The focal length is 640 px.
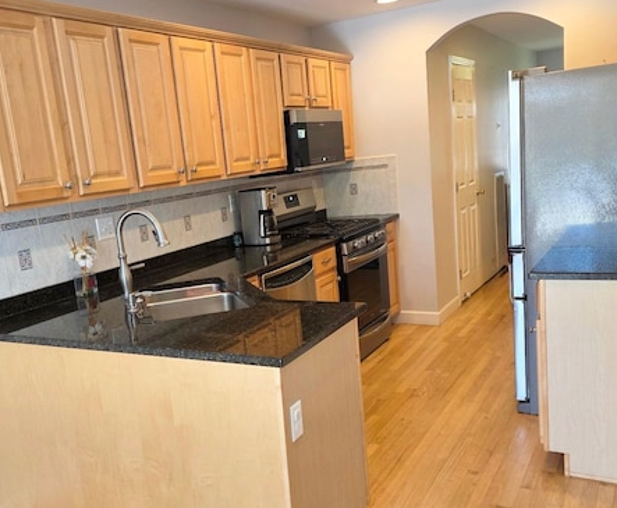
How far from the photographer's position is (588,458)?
2681mm

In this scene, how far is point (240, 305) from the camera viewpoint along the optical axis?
9.68 feet

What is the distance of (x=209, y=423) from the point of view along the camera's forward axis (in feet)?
6.63

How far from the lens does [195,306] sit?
3.09 m

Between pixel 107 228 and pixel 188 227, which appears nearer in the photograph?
pixel 107 228

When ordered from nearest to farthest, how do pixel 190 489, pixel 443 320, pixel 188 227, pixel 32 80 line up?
pixel 190 489 < pixel 32 80 < pixel 188 227 < pixel 443 320

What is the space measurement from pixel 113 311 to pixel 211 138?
3.96ft

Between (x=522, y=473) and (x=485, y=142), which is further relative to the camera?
(x=485, y=142)

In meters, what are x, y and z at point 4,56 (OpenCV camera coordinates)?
(-1.12, -0.73, 2.40)

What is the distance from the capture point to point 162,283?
3213mm

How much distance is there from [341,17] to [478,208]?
93.6 inches

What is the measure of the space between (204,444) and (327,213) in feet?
11.6

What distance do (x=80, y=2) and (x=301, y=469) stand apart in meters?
2.46

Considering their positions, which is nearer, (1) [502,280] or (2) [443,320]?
(2) [443,320]

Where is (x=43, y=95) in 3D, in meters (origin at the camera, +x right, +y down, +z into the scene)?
(-1.04, -0.62, 2.54)

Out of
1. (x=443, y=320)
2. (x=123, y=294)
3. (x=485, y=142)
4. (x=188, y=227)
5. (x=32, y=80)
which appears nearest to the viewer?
(x=32, y=80)

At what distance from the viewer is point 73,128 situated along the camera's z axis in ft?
8.74

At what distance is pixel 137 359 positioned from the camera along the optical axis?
2109mm

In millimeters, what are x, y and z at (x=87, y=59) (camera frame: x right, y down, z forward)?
(-934, -819, 2736)

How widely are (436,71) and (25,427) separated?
13.2ft

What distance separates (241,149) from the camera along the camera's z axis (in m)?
3.74

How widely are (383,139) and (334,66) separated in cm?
68

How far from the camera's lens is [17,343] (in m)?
2.40
